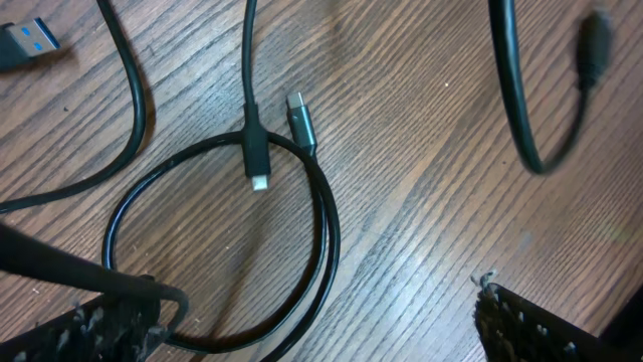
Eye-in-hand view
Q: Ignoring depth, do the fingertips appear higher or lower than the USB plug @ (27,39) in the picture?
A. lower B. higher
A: A
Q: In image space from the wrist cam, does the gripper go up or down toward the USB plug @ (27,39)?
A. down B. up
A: B
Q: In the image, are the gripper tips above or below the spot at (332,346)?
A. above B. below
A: A
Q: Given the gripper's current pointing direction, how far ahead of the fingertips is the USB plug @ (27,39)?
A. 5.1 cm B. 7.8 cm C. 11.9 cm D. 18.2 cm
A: B
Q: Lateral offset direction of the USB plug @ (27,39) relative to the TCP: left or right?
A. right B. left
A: B
